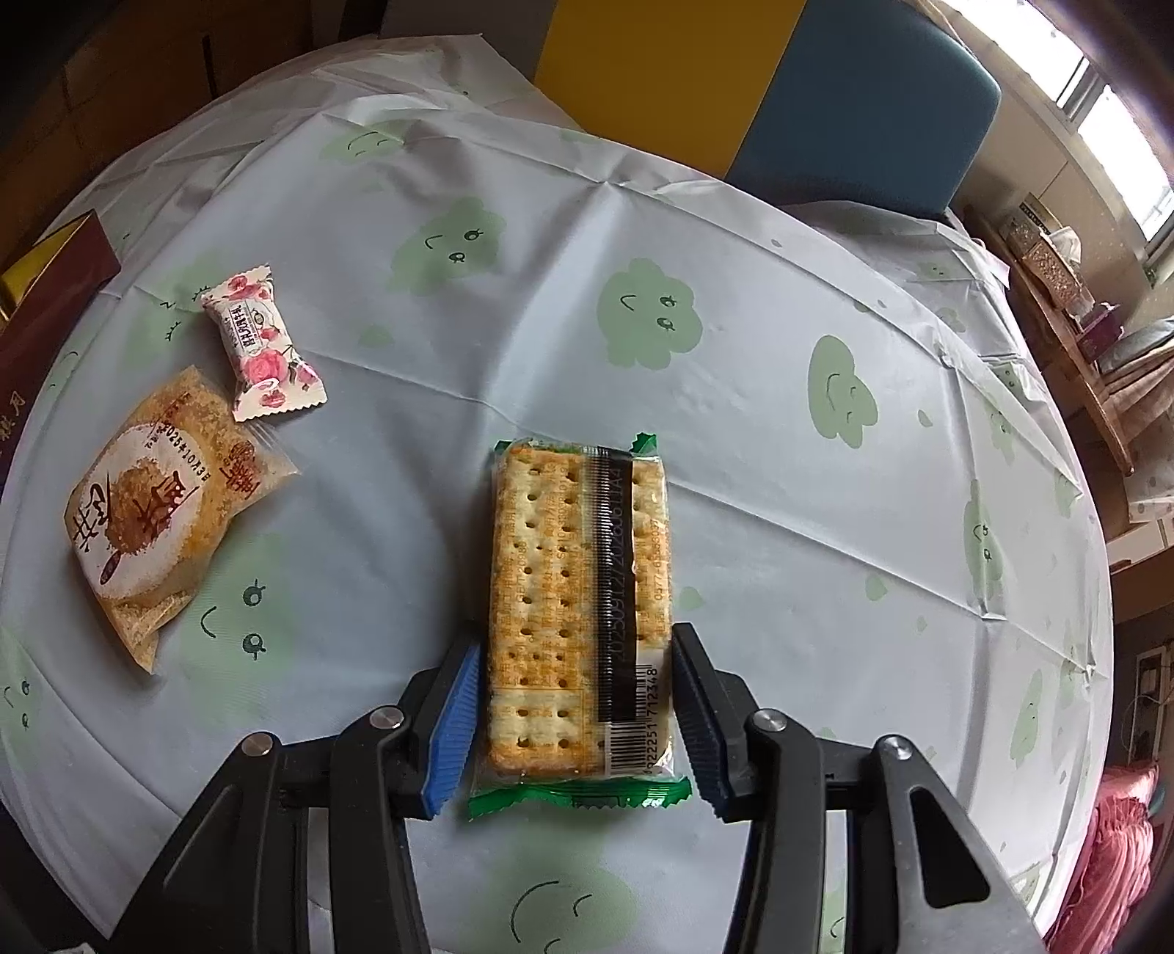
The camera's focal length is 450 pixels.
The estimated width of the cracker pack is 4.4 cm.
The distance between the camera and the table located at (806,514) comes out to 15.6 cm.
